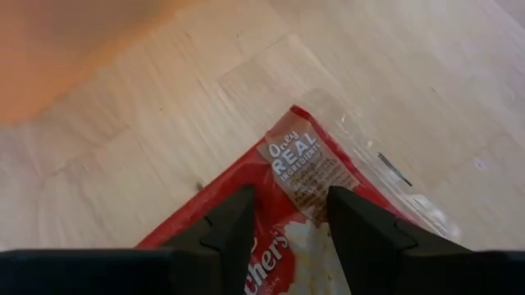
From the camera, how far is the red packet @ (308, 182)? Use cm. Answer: 11.1 cm
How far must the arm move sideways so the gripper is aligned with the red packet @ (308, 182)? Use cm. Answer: right 0.8 cm
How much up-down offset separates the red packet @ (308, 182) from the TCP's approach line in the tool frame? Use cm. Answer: up 0.4 cm
